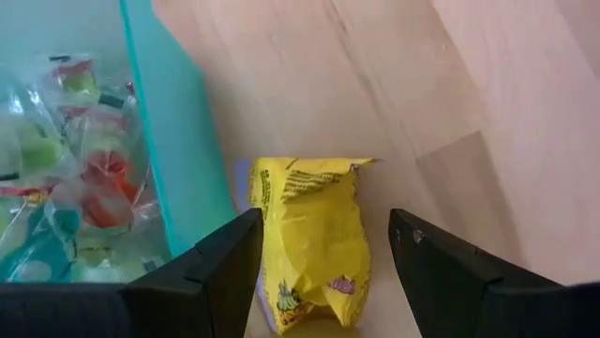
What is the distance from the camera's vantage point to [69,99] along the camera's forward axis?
4.99 inches

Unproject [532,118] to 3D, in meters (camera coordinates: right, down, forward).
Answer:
(0.101, -0.023, 0.131)

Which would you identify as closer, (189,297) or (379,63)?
(189,297)

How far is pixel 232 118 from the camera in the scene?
0.148 m

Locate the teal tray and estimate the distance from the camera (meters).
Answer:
(178, 169), 0.103 meters

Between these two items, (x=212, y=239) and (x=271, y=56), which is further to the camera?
(x=271, y=56)

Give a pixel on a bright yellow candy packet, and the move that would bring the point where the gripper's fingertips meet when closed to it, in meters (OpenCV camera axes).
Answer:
(309, 238), offset (-0.007, 0.007, 0.006)

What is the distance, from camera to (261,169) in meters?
0.131

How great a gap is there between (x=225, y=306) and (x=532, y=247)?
132 mm

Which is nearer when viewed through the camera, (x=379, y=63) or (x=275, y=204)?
(x=275, y=204)

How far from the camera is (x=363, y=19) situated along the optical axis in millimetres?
142

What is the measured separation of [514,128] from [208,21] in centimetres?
15.2

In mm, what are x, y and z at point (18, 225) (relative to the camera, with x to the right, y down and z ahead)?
(-109, 21, 116)

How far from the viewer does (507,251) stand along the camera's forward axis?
13.1 cm

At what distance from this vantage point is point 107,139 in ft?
0.419

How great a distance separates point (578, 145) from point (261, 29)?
5.97 inches

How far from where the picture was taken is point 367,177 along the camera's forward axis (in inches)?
5.49

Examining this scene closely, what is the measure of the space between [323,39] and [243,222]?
0.324 ft

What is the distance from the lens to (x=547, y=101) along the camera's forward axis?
131 mm
